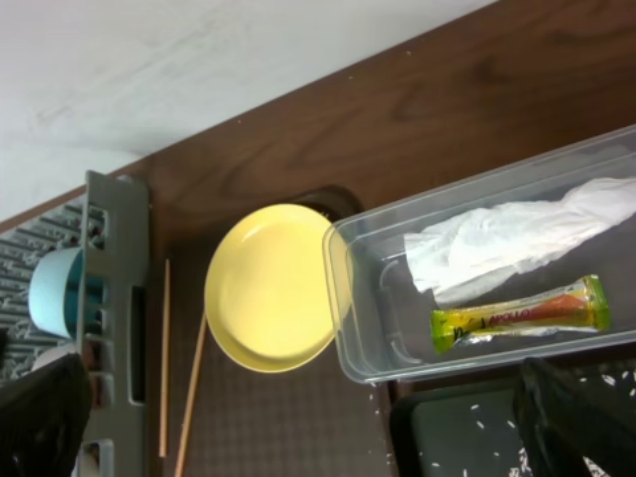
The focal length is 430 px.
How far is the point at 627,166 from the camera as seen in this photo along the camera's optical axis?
0.361 metres

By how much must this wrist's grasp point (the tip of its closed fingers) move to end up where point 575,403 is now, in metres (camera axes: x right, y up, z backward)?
(0.051, 0.005, 0.016)

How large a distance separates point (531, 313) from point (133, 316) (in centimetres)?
45.4

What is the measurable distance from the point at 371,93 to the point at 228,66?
0.572 ft

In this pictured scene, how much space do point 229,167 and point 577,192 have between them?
400 mm

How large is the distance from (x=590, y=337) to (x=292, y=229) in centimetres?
30.4

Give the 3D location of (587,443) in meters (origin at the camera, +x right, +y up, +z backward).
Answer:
(0.045, -0.034, -0.074)

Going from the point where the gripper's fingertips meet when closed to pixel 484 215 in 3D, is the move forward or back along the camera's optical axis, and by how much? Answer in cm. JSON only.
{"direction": "forward", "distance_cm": 27.5}

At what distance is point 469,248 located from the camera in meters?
0.385

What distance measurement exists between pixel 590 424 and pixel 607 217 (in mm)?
329

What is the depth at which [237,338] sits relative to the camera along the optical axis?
49.4cm

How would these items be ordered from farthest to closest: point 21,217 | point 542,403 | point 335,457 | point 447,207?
point 21,217, point 335,457, point 447,207, point 542,403

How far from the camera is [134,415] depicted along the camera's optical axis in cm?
50.2

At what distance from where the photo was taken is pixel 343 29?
48.4 cm

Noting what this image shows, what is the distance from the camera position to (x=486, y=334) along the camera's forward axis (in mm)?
367

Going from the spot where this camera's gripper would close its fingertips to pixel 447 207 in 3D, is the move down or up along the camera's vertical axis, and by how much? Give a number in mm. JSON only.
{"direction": "up", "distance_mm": 61}

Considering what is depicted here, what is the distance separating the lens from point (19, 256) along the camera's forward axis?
68.2 centimetres

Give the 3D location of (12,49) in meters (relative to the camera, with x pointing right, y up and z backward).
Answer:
(-0.328, 0.203, -0.441)

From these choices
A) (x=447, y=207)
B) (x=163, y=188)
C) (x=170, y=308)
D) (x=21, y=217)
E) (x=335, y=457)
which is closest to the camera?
(x=447, y=207)

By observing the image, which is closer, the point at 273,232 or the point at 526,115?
the point at 526,115

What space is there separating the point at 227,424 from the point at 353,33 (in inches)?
18.22

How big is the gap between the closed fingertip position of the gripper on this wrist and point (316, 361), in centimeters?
36.5

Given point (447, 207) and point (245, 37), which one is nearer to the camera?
point (447, 207)

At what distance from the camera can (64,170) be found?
657 millimetres

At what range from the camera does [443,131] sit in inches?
18.14

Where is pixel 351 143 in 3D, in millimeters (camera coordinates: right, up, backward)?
(39, 111, -504)
